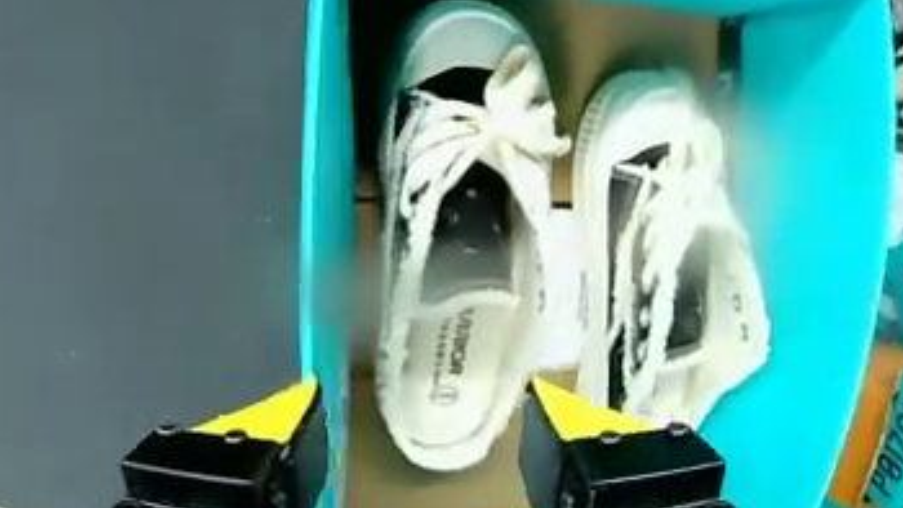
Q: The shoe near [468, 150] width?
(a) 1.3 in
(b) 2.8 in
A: b
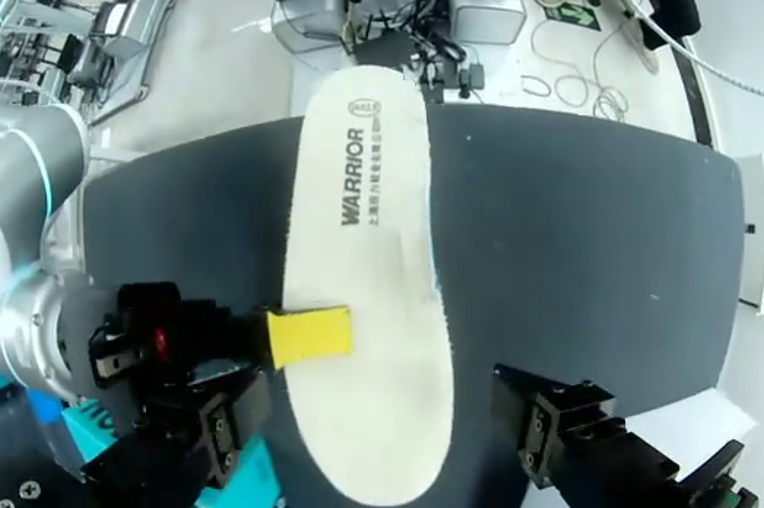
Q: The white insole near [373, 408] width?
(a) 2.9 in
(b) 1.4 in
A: a
